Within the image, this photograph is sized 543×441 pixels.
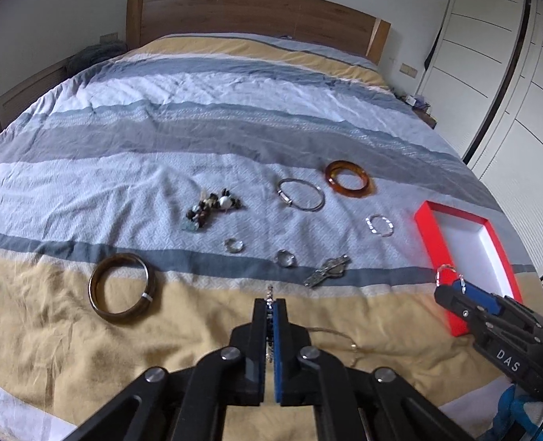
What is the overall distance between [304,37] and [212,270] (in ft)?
5.670

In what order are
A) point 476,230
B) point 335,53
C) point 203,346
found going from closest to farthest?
1. point 203,346
2. point 476,230
3. point 335,53

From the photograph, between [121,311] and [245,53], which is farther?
[245,53]

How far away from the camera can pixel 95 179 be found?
28.5cm

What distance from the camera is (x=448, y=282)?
9.63 inches

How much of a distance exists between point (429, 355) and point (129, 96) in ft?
2.689

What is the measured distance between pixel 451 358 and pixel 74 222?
1.605 feet

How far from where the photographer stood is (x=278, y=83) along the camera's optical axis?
0.743 meters

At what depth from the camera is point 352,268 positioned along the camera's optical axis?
264 millimetres

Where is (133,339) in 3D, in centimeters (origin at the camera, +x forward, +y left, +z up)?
(16.4, 11.9, -9.9)

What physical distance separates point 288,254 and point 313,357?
18.7 cm

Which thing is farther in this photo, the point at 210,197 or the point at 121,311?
the point at 210,197

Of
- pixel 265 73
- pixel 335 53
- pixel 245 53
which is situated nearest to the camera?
pixel 265 73

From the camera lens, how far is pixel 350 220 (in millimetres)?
315

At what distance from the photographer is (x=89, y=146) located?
1.125ft

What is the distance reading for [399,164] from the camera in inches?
18.17

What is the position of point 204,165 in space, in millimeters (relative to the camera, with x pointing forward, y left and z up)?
(338, 96, 81)

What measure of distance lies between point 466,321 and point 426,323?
0.355ft

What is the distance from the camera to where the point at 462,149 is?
1.219 metres

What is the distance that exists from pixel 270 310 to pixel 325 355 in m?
0.044

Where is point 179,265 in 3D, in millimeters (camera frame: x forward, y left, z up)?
(224, 91, -43)

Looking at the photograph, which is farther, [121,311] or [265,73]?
[265,73]

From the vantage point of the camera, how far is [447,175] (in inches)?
20.54
